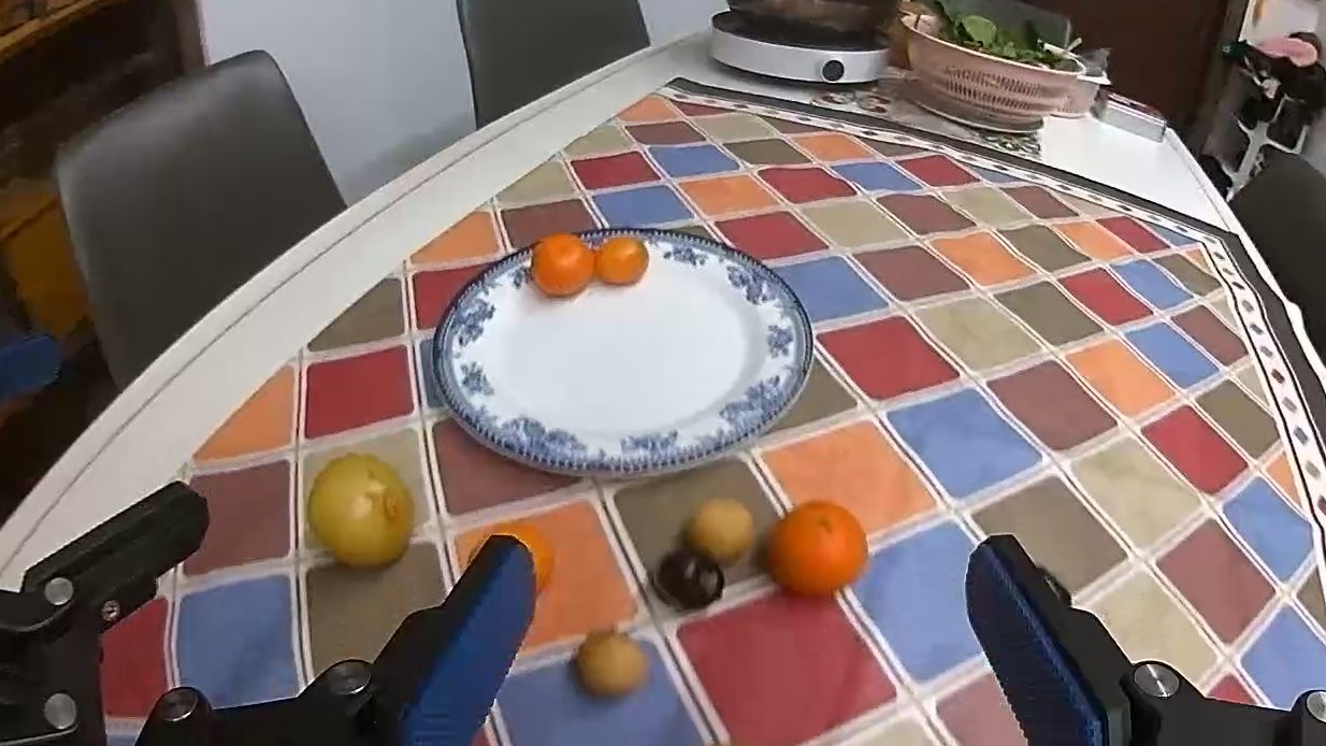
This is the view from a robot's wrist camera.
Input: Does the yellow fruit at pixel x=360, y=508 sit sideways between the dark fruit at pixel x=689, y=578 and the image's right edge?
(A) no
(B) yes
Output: A
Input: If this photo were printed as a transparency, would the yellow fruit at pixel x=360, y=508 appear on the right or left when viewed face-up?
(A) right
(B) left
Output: B
